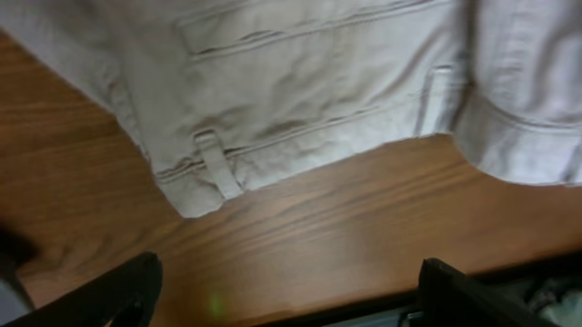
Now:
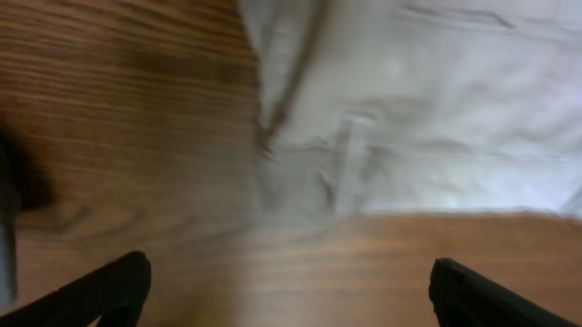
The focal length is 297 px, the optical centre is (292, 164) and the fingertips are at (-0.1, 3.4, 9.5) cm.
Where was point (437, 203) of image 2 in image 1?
[306, 165]
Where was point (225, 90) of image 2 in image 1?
[114, 140]
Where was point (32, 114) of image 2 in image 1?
out of view
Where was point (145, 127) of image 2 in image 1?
[73, 183]
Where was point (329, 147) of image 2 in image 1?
[197, 160]
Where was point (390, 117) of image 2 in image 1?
[227, 126]
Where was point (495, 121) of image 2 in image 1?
[312, 98]
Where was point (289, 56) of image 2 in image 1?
[132, 113]
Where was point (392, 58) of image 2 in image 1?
[200, 88]
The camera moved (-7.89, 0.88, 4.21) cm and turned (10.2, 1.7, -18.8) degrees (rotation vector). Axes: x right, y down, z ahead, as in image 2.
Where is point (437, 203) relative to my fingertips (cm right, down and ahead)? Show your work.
Same point in image 1: (306, 165)
Lens distortion: small
With the camera's turn undone = (306, 165) rotated by (-10.2, -1.7, 18.8) degrees = (288, 221)
Shift in x = 288 - 437 = -149 px
Pixels from centre = 288 - 292 = -4 px
Depth = (focal length * move right - pixels from centre * move ahead) / shift = (297 * (-7.89) - (-4) * 4.21) / (-149) = (-2343.33 - (-16.84)) / (-149) = -2326.49 / (-149) = 15.6 cm
Right of the camera = (x - centre x) * depth / focal length = (437 - 292) * 15.6 / 297 = 7.6 cm
Down from the camera = (y - centre y) * depth / focal length = (203 - 164) * 15.6 / 297 = 2.0 cm
Offset = (right, down, depth) - fingertips = (7.6, 2.0, 15.6) - (-0.1, 3.4, 9.5) = (7.7, -1.4, 6.1) cm
Would closing now pinch that exact spot? no
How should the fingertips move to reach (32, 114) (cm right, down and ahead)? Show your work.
Same point in image 1: out of view, so can't triangulate
Estimated depth ~ 13.8 cm
Right of the camera ~ -12.3 cm
Down from the camera ~ -2.3 cm
Offset = (right, down, depth) - fingertips = (-12.3, -2.3, 13.8) - (-0.1, 3.4, 9.5) = (-12.2, -5.7, 4.3) cm
Would closing now pinch that exact spot? no
